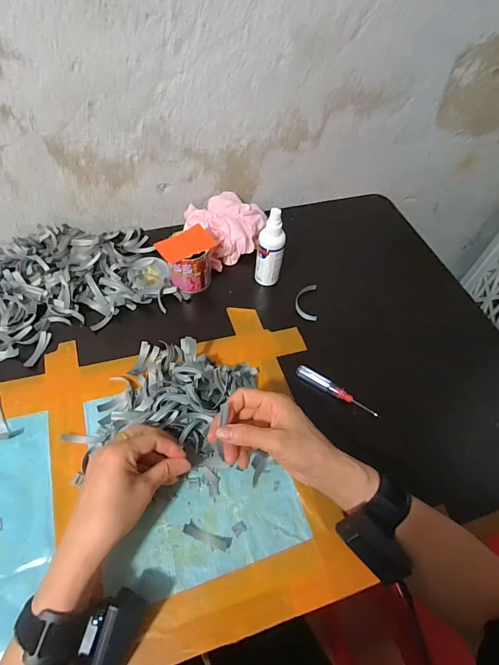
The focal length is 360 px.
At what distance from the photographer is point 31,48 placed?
1.396ft

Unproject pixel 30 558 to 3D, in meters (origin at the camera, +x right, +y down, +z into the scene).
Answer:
(-0.226, 0.233, 0.359)

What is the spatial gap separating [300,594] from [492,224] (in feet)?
3.191

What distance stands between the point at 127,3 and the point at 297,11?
21.0 centimetres

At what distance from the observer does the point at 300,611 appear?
1.149ft

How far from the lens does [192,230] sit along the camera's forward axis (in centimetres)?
54.8

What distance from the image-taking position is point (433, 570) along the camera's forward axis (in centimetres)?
34.7

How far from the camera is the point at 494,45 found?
60.4cm

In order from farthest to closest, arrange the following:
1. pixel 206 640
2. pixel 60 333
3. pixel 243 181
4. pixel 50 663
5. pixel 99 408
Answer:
pixel 243 181 → pixel 60 333 → pixel 99 408 → pixel 206 640 → pixel 50 663

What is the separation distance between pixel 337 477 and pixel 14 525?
13.51 inches

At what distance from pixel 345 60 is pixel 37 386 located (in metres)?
0.628

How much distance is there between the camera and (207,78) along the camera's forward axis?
0.509 m

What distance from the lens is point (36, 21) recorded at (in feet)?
1.349

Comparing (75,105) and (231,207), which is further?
(231,207)

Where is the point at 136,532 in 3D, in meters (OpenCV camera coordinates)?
(-0.121, 0.214, 0.376)

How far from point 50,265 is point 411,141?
0.661 meters

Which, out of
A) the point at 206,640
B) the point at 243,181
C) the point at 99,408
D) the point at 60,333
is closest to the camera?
the point at 206,640

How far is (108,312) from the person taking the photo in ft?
1.762

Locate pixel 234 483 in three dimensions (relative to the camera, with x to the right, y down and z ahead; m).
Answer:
(-0.018, 0.176, 0.415)

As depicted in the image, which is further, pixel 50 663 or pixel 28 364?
pixel 28 364

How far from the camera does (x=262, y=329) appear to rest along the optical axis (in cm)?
54.9

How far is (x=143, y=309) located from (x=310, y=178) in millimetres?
389

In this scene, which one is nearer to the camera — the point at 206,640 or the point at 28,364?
the point at 206,640
